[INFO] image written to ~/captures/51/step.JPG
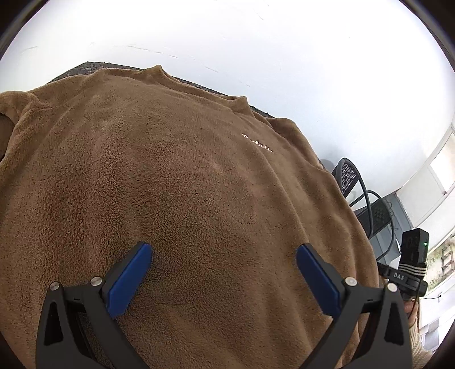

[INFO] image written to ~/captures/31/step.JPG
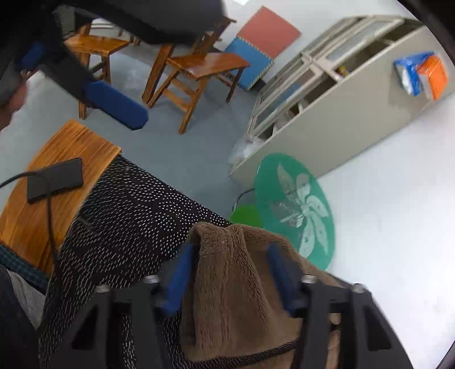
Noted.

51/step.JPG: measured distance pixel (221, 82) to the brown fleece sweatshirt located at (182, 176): 16.0 inches
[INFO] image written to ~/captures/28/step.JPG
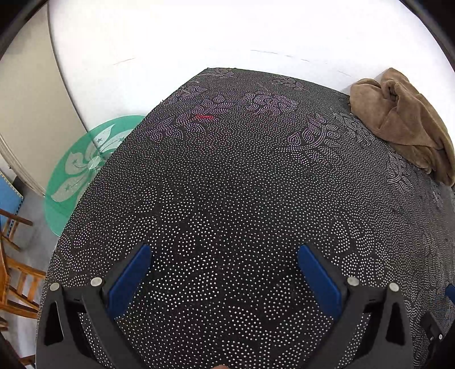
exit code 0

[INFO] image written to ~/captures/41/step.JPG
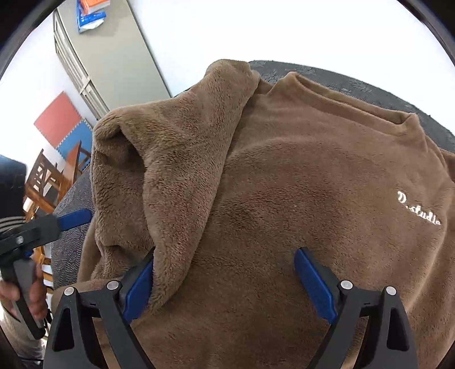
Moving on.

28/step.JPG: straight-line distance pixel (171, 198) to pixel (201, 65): 15.6 inches
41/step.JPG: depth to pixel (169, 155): 4.3 inches
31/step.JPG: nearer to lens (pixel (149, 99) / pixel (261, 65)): pixel (149, 99)
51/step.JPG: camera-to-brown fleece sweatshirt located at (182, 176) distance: 5.7 inches
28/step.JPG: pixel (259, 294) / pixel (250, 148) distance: 5.1 inches
